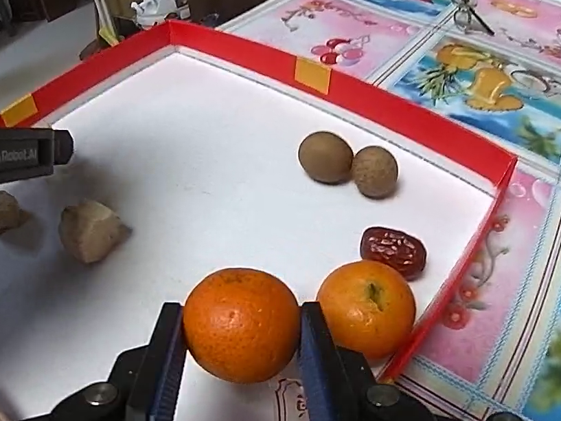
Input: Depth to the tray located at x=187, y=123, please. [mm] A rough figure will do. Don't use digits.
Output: two hundred thirty-seven millimetres
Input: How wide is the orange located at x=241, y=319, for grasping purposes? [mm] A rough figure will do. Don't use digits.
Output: thirty millimetres
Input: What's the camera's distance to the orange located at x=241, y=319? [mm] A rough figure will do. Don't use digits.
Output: one hundred one millimetres
